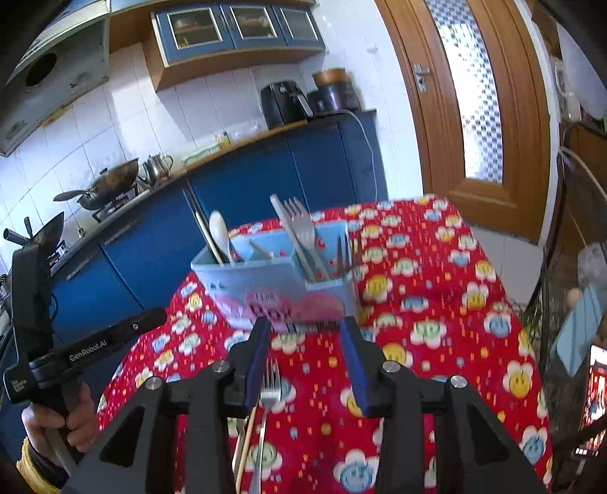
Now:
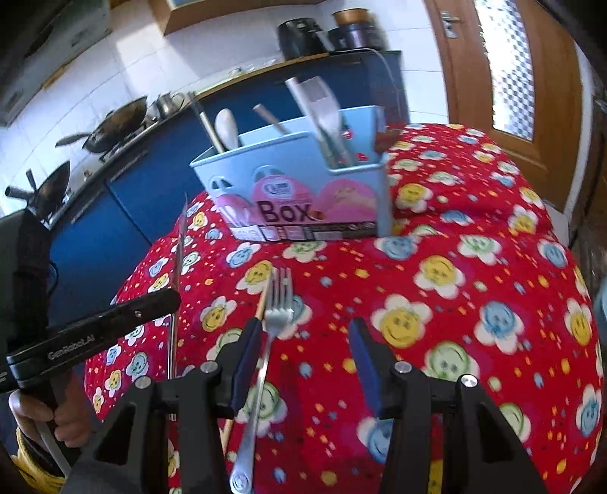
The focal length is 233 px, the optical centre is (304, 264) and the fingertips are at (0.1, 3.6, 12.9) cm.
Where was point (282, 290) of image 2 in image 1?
[272, 375]
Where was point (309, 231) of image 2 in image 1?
[291, 325]
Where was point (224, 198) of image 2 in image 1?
[222, 298]
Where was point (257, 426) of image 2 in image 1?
[261, 472]
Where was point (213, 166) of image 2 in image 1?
[211, 273]
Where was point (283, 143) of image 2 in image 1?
[269, 267]
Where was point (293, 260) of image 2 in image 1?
[279, 352]
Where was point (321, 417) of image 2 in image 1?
[307, 464]
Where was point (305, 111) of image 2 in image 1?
[286, 227]
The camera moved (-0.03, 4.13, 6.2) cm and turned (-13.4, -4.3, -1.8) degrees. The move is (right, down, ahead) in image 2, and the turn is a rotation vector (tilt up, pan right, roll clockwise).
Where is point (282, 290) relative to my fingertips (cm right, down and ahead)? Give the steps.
Match in image 1: (272, 375)
Lens distortion: too large to triangulate
Depth by eye ≈ 19.6 cm
Right of the camera = (x - centre x) × depth / focal length = (282 - 304) × 19.6 / 233 = -1.9 cm
Down from the camera = (y - centre y) × depth / focal length = (290 - 264) × 19.6 / 233 = 2.2 cm
From the fingertips = (right, down, depth) - fingertips = (-1.9, 2.2, 19.6) - (0.1, 3.6, 12.9) = (-2.0, -1.4, 6.7) cm
Between the fingers? no
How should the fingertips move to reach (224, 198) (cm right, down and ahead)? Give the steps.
Match in image 1: (222, 298)
Lens distortion: too large to triangulate
Depth by eye ≈ 22.4 cm
Right of the camera ≈ -8.2 cm
Down from the camera ≈ -6.8 cm
From the fingertips = (right, down, depth) - fingertips = (-8.2, -6.8, 22.4) - (0.1, 3.6, 12.9) = (-8.3, -10.4, 9.5) cm
Between the fingers? no
